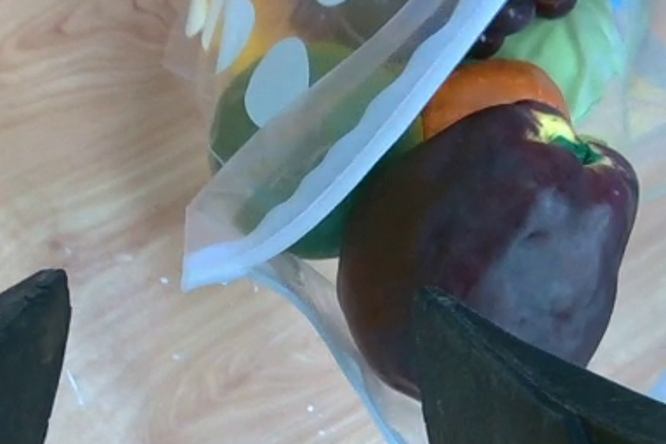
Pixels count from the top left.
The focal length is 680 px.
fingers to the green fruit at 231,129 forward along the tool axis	7.9 centimetres
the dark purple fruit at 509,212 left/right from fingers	right: 6.3 centimetres
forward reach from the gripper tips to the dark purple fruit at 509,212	2.0 centimetres
